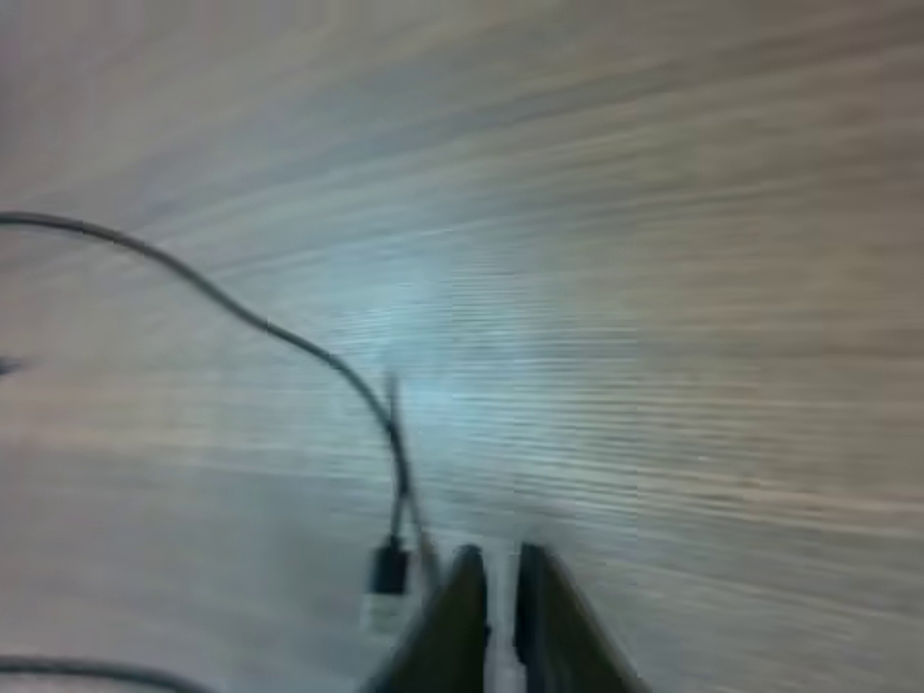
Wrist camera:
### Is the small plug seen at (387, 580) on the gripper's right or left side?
left

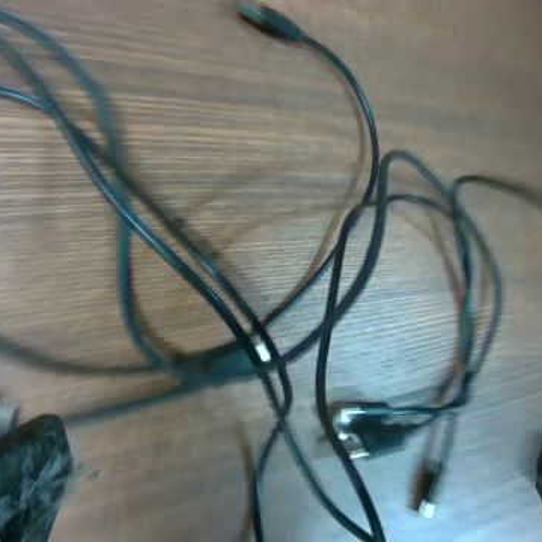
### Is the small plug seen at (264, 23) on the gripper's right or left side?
left

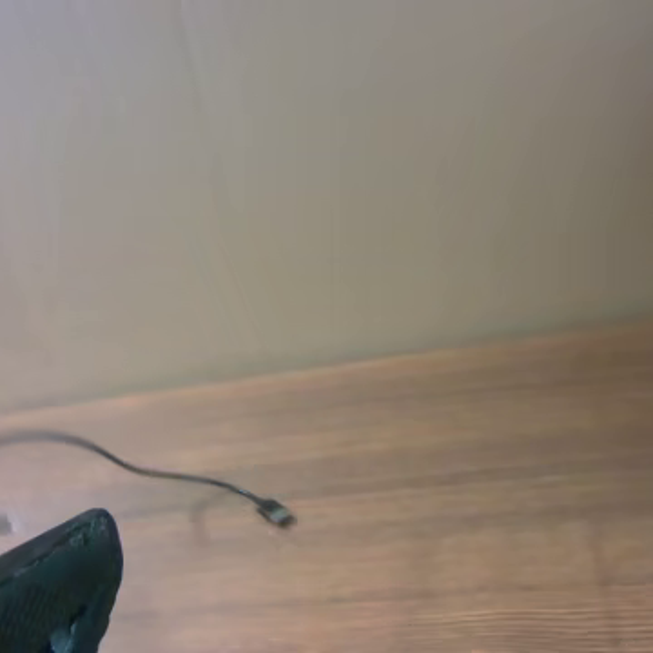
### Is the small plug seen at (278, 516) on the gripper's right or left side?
left

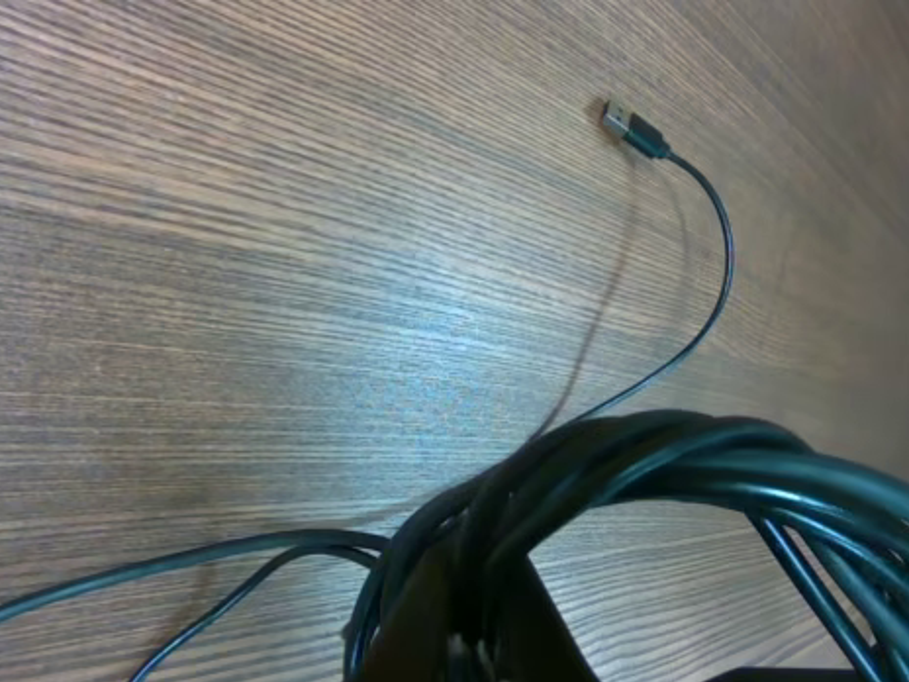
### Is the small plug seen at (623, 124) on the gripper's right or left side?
right

